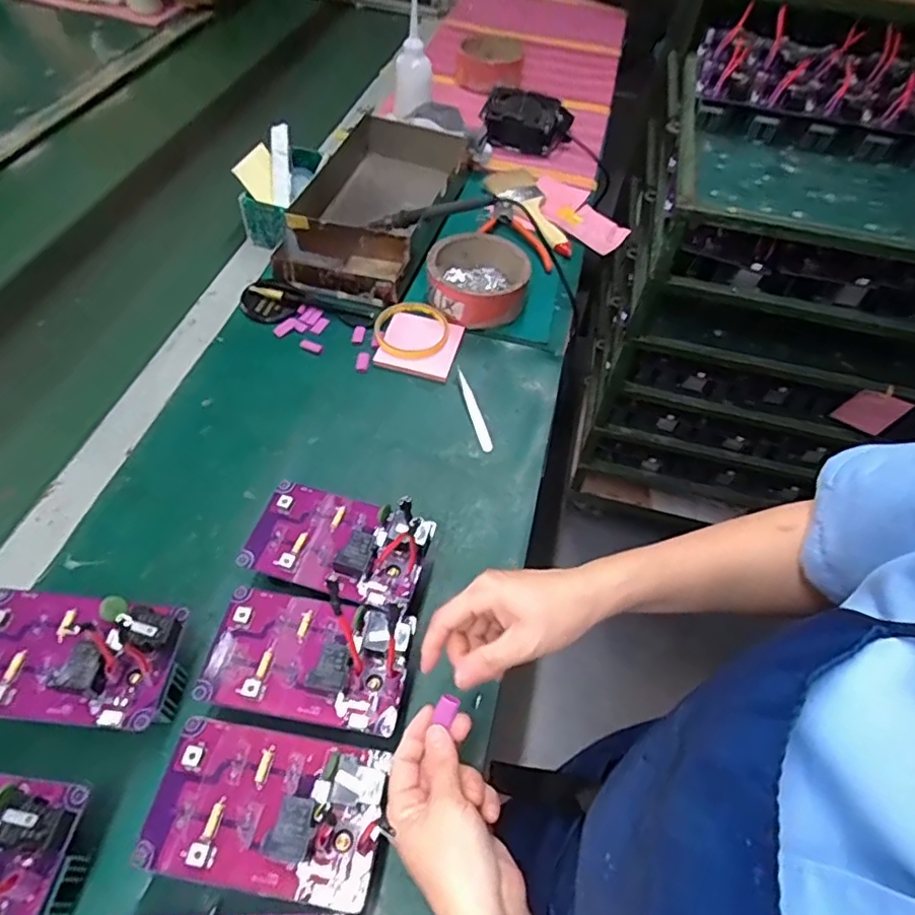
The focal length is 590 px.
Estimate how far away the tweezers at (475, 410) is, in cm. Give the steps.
Opposite edges: (458, 368), (489, 453)
Physical size across the view ~ 9.7 cm
Size in pixels = sqrt((489 - 458)**2 + (453 - 368)**2) = 90 px
Depth = focal length * physical size / size in pixels = 590 * 9.7 / 90 = 63.6 cm
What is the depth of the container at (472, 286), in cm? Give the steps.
Opposite edges: (426, 279), (530, 279)
Physical size across the view ~ 12.6 cm
Size in pixels = 530 - 426 = 104 px
Depth = focal length * physical size / size in pixels = 590 * 12.6 / 104 = 71.5 cm
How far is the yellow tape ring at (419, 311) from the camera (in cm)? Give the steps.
Opposite edges: (373, 330), (448, 330)
Physical size across the view ~ 8.8 cm
Size in pixels = 448 - 373 = 75 px
Depth = focal length * physical size / size in pixels = 590 * 8.8 / 75 = 69.2 cm
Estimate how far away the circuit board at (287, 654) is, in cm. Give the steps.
Opposite edges: (213, 642), (406, 679)
Physical size across the view ~ 13.9 cm
Size in pixels = sqrt((406 - 213)**2 + (679 - 642)**2) = 197 px
Depth = focal length * physical size / size in pixels = 590 * 13.9 / 197 = 41.6 cm
